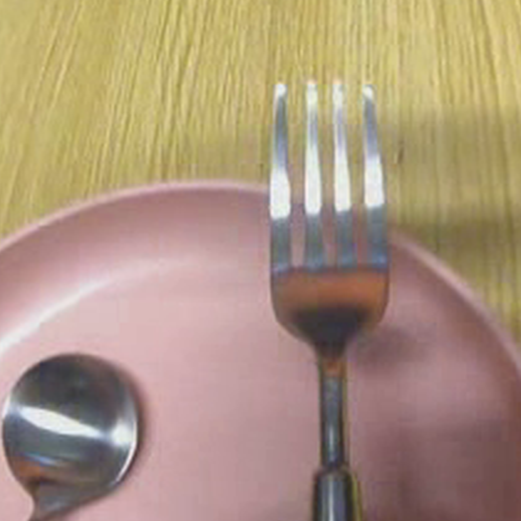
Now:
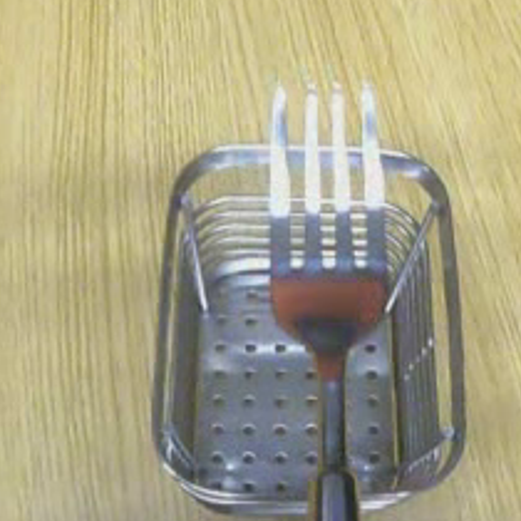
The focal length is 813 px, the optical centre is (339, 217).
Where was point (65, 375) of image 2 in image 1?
out of view
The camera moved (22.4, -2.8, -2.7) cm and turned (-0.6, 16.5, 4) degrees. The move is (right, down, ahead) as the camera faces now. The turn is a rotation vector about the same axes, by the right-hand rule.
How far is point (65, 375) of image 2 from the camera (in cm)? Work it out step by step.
Match in image 1: out of view, so can't triangulate
Depth ≈ 28.3 cm
